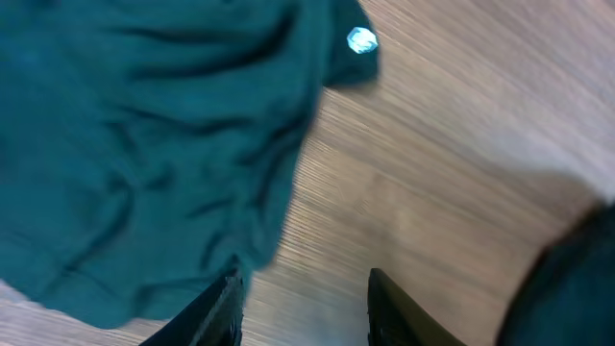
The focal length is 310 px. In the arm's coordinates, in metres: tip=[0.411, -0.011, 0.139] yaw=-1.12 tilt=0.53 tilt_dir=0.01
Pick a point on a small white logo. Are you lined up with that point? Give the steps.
Small white logo: pixel (361, 37)
Spot straight below the gripper: (262, 224)
Error right in the image ~ 0.074 m
Error up in the image ~ 0.141 m
Image right, in the arm's axes = (cos(yaw), sin(yaw)) = (cos(-1.12), sin(-1.12)) = (0.436, -0.900)
Image up, in the arm's axes = (-sin(yaw), cos(yaw)) = (0.900, 0.436)
Move = error right * image right + error up * image up = 0.074 * (0.436, -0.900) + 0.141 * (0.900, 0.436) = (0.159, -0.005) m
Goal = tip + move = (0.411, -0.011) + (0.159, -0.005) = (0.570, -0.016) m
Length of the move = sqrt(0.159**2 + (-0.005)**2) = 0.159 m
Lined up (within 0.02 m)? 0.159 >= 0.02, so no
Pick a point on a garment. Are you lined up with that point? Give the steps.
Garment: pixel (160, 90)
Spot straight below the gripper: (262, 224)
Error right in the image ~ -0.058 m
Error up in the image ~ 0.077 m
Image right, in the arm's axes = (cos(yaw), sin(yaw)) = (cos(-1.12), sin(-1.12)) = (0.436, -0.900)
Image up, in the arm's axes = (-sin(yaw), cos(yaw)) = (0.900, 0.436)
Move = error right * image right + error up * image up = -0.058 * (0.436, -0.900) + 0.077 * (0.900, 0.436) = (0.044, 0.086) m
Goal = tip + move = (0.411, -0.011) + (0.044, 0.086) = (0.455, 0.075) m
Length of the move = sqrt(0.044**2 + 0.086**2) = 0.097 m
Lined up (within 0.02 m)? 0.097 >= 0.02, so no
